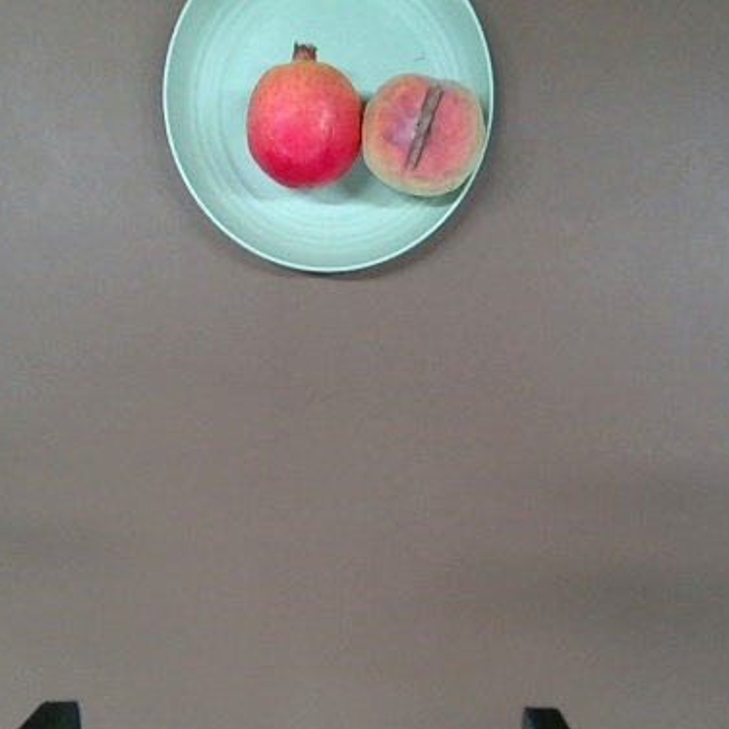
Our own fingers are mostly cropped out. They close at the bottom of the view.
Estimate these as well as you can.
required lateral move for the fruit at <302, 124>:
left
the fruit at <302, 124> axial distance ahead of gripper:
34.1 cm
